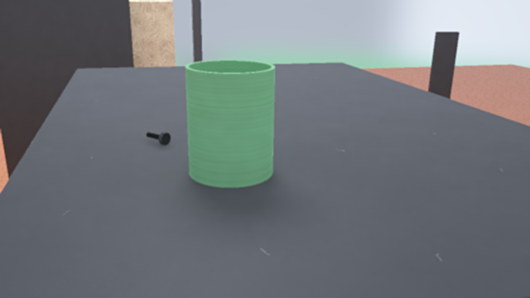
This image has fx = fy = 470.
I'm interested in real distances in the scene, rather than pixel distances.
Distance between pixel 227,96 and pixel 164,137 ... 152 millimeters
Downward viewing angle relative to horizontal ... 18 degrees
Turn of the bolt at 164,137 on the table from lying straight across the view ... 34 degrees
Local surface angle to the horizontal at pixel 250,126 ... 90 degrees
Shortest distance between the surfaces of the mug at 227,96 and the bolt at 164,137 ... 66 millimeters
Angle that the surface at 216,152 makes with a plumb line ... 0 degrees
